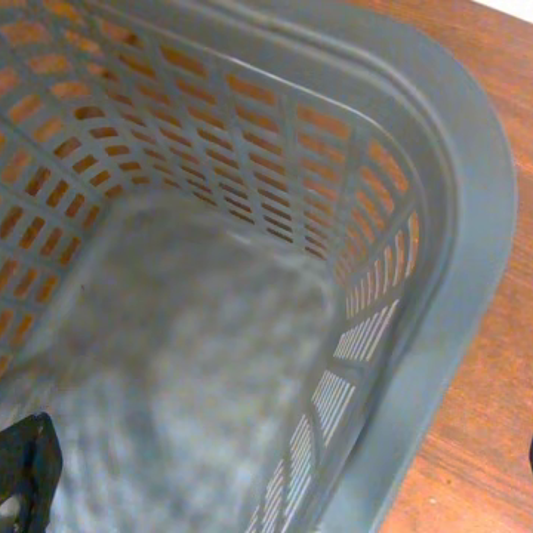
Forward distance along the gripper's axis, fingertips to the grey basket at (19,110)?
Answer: Approximately 24.5 centimetres.
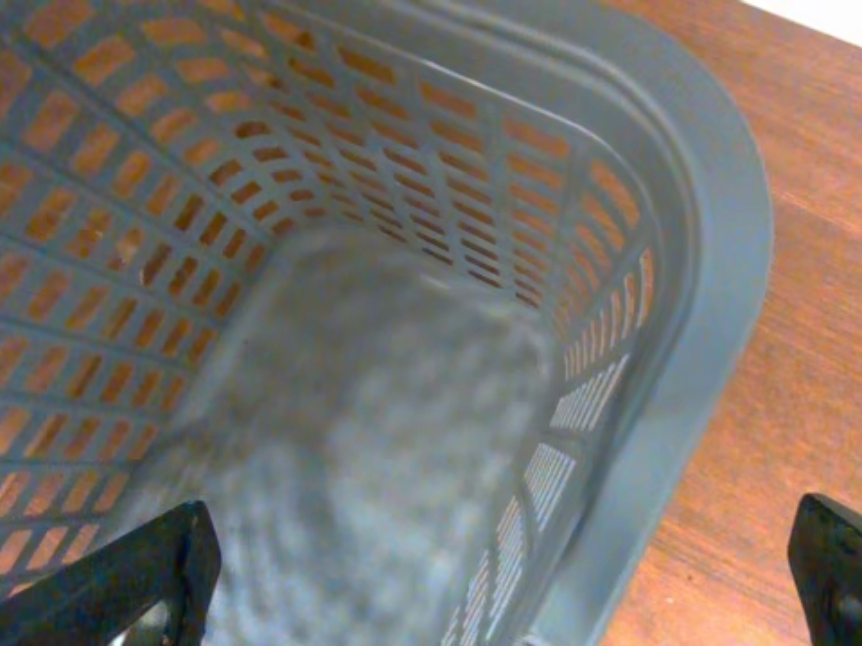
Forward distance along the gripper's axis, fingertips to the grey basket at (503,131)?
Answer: Approximately 14.8 centimetres.
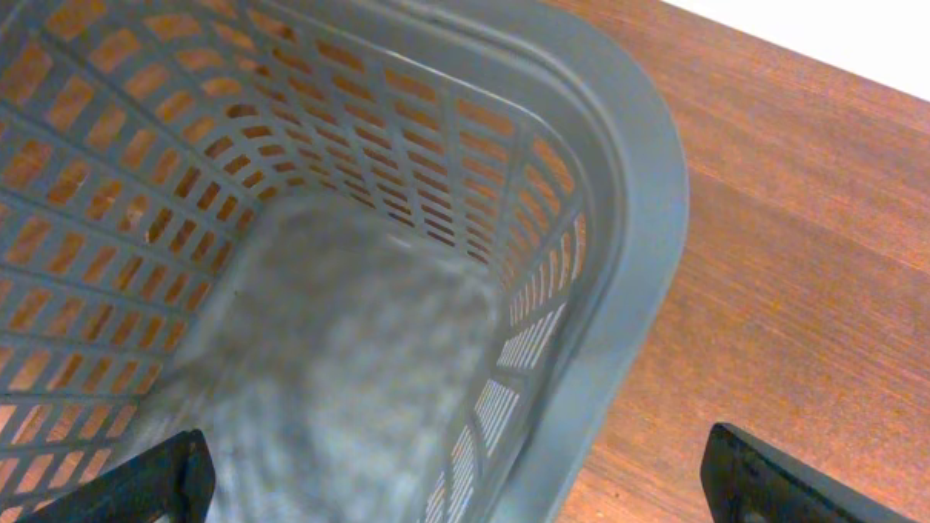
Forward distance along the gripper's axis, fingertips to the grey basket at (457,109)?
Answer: Approximately 14.8 centimetres.
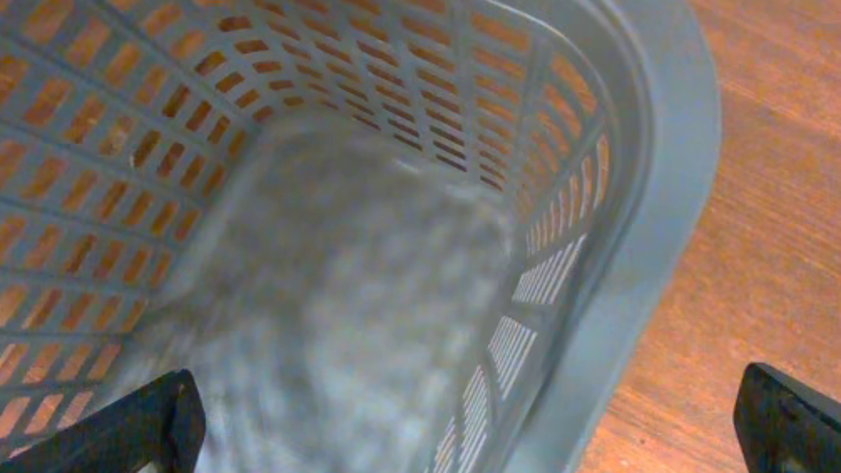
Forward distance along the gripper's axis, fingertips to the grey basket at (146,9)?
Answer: Approximately 22.3 centimetres.
